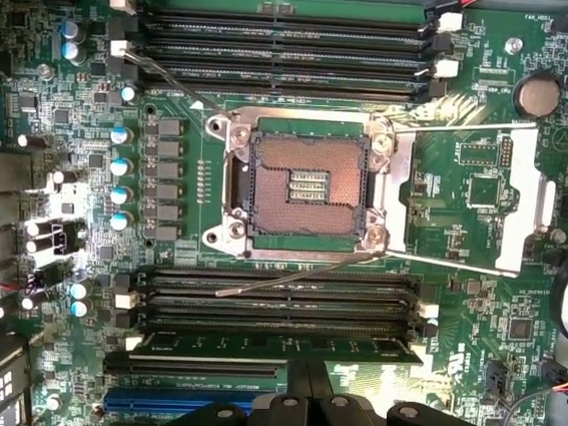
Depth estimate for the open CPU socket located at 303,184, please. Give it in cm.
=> 20.0
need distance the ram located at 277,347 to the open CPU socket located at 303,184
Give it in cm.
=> 8.1
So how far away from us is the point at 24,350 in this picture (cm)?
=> 20.0
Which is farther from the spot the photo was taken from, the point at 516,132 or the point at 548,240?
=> point at 548,240
